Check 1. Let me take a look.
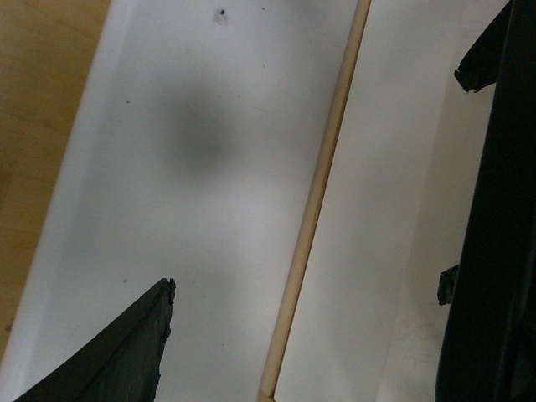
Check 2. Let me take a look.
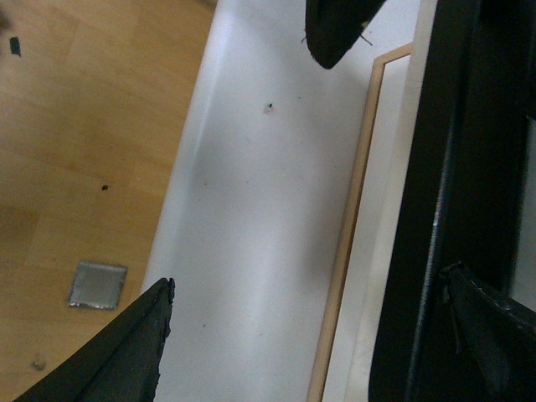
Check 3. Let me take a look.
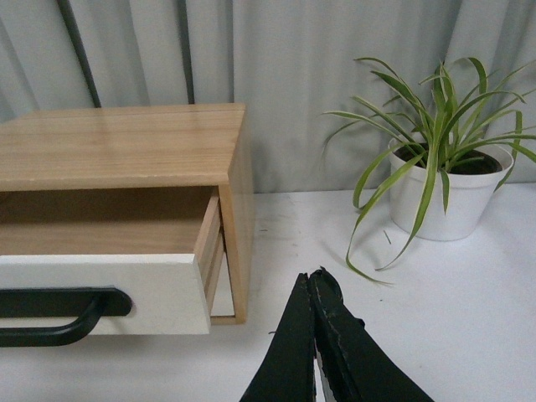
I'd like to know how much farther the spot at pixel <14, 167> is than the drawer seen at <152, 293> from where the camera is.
93 mm
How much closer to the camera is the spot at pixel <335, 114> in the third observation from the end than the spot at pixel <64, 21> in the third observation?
247 mm
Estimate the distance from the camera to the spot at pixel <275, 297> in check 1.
254 mm
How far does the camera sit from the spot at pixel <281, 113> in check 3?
598 mm
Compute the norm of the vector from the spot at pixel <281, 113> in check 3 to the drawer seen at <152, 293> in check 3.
438 mm
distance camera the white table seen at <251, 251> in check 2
262 mm
